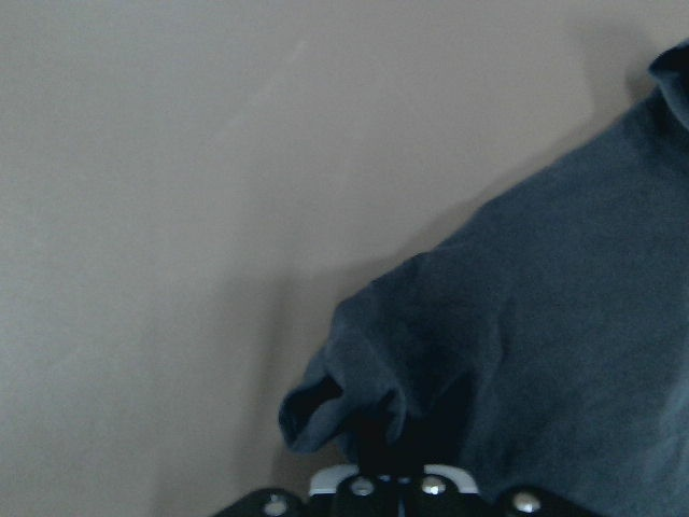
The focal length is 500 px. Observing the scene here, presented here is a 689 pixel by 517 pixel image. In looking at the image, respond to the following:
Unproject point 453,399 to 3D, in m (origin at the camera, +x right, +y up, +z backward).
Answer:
(0.038, -0.048, -0.174)

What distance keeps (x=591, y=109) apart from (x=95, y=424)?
23.7 cm

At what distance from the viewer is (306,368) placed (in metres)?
0.165

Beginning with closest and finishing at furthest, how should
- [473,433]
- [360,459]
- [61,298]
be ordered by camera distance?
[360,459]
[61,298]
[473,433]

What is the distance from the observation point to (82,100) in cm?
16.1

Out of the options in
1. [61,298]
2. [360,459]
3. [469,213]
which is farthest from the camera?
[469,213]

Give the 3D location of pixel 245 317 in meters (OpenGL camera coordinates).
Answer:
(-0.033, -0.019, -0.166)

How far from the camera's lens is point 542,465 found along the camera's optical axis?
0.576 feet

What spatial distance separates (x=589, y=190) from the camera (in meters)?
0.215

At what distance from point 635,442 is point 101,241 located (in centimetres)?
19.8

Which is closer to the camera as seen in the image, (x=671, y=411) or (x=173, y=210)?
(x=173, y=210)

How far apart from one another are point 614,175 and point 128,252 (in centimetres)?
20.0

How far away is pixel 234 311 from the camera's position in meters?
0.165

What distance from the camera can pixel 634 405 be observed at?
18.6 centimetres

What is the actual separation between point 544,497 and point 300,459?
0.269 feet

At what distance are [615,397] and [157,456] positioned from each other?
6.36 inches

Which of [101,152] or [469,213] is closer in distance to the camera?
[101,152]

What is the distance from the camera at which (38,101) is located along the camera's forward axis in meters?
0.158

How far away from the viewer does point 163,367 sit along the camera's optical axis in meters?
0.157

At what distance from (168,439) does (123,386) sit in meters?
0.022

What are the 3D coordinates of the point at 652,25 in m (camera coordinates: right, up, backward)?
(0.160, 0.123, -0.258)

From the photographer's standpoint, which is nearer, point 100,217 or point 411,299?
point 100,217

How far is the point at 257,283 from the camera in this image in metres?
0.169
